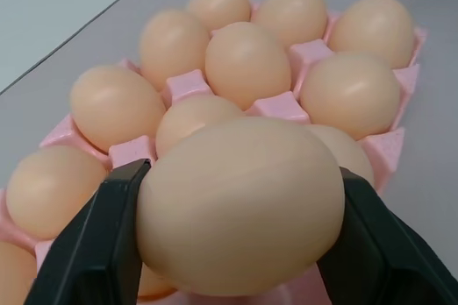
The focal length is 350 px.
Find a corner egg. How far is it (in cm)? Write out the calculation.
Location: (375, 26)
Endpoints: (339, 17), (414, 39)
Apparent size = sqrt((414 - 339)^2 + (39 - 17)^2) = 78 px
Actual size: about 3.6 cm
Depth = focal length * actual size / apparent size = 350 * 3.6 / 78 = 16.2 cm
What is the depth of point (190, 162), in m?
0.073
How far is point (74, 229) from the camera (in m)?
0.069
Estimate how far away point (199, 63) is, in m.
0.163
